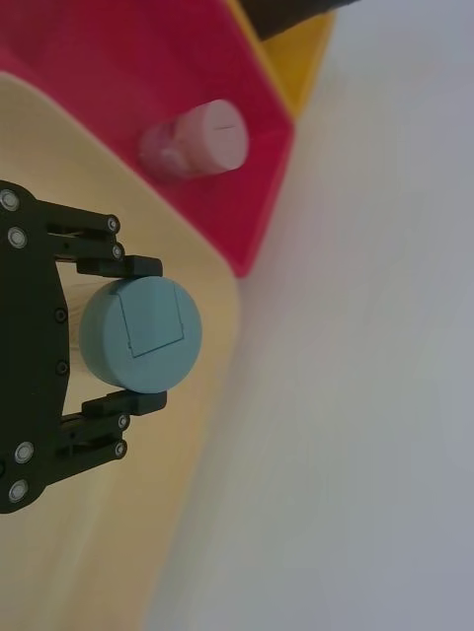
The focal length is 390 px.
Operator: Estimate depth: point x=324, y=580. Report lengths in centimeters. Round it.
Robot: 32
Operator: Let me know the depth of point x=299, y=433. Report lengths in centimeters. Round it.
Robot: 38
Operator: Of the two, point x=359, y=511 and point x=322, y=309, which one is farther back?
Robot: point x=322, y=309
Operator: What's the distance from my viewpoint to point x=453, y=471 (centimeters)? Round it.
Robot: 30
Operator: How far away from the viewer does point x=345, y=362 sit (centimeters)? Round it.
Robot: 38
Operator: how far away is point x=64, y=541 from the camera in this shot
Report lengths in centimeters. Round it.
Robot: 34
